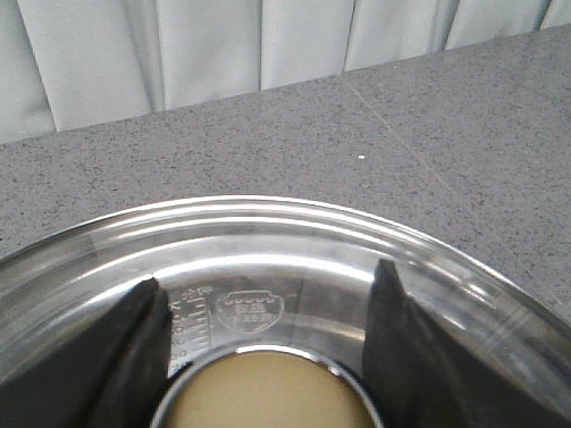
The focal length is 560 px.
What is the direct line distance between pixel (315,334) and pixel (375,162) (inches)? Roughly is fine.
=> 11 inches
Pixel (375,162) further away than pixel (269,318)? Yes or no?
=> Yes
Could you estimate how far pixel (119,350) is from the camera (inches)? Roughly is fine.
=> 3 inches
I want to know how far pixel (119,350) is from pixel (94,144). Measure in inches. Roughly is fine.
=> 16 inches
